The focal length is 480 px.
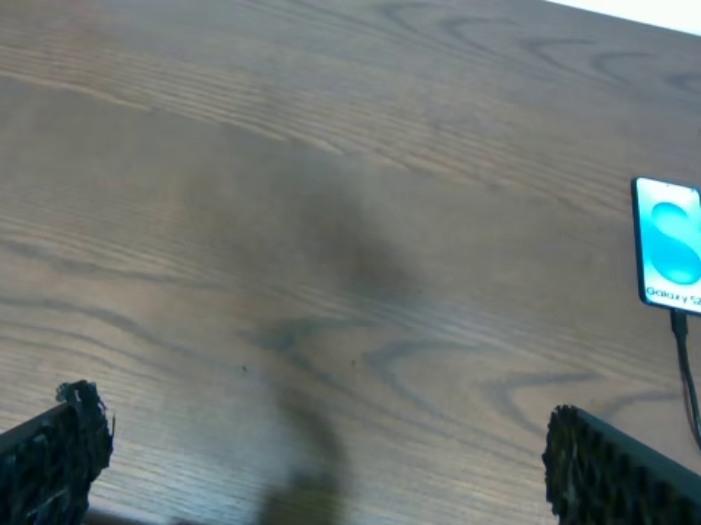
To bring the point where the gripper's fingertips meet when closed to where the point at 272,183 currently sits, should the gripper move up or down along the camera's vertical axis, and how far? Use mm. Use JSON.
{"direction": "up", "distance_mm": 117}

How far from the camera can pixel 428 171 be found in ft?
1.72

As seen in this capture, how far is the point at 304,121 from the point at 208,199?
0.470 feet

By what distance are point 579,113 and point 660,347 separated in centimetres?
29.2

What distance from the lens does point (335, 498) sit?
37.6 cm

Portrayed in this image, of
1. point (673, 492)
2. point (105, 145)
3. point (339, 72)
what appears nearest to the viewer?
point (673, 492)

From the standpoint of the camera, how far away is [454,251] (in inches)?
19.12

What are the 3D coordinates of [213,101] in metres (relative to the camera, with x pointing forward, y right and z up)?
(0.526, -0.154, 0.182)

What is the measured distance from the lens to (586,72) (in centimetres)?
62.2

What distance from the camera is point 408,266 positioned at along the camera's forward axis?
0.47m

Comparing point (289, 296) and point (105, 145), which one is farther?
point (105, 145)

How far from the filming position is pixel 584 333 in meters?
0.47

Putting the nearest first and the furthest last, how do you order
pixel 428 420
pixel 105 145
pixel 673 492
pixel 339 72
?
pixel 673 492 → pixel 428 420 → pixel 105 145 → pixel 339 72

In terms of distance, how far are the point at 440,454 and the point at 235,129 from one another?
15.13 inches

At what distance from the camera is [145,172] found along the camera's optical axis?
476 millimetres

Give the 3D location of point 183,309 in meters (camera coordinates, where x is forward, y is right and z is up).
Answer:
(0.422, -0.152, -0.043)

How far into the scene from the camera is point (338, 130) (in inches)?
20.91

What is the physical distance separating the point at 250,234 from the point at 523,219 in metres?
0.29

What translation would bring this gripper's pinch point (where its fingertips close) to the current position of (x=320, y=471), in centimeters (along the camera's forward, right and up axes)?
(28.8, -1.9, -13.6)

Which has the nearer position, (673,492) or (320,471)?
(673,492)

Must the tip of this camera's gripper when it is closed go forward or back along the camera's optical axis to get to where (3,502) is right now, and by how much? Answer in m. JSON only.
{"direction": "back", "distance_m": 0.025}

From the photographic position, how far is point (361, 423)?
403mm

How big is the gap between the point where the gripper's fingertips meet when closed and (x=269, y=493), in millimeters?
319

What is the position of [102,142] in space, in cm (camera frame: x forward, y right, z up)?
(48.4, -26.1, 12.7)

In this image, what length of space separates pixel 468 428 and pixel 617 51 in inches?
21.60

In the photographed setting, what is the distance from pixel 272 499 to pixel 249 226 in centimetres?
24.6

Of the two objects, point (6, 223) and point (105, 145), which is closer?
point (6, 223)
